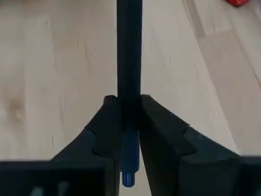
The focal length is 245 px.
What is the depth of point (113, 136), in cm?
6.9
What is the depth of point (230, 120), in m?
0.263
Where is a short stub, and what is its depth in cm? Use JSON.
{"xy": [127, 176], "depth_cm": 11.2}
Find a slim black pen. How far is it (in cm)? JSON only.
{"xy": [127, 22], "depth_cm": 9.7}
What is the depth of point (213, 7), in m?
0.319
